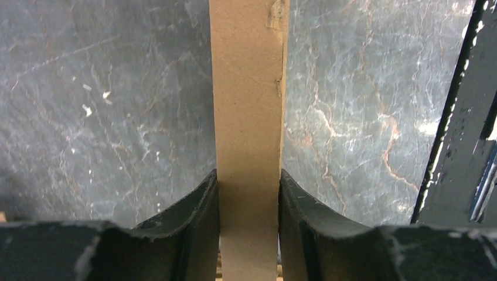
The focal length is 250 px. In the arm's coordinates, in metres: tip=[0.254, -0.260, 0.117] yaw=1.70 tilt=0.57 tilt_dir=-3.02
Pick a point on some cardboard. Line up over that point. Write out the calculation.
Cardboard: at (249, 23)
Where the gripper would land: (249, 172)
Error right in the image ≈ 0.001 m
Error up in the image ≈ 0.077 m
Image right, in the arm's axes = (cos(yaw), sin(yaw)) = (cos(1.70), sin(1.70)) = (-0.129, 0.992)
Image up, in the arm's axes = (-sin(yaw), cos(yaw)) = (-0.992, -0.129)
Move = error right · image right + error up · image up = 0.001 · (-0.129, 0.992) + 0.077 · (-0.992, -0.129) = (-0.077, -0.009) m
Goal = tip + move = (0.254, -0.260) + (-0.077, -0.009) = (0.177, -0.269) m
Distance to move = √((-0.077)² + (-0.009)²) = 0.078 m
Lined up to begin with (within 0.02 m)? 0.078 ≥ 0.02, so no
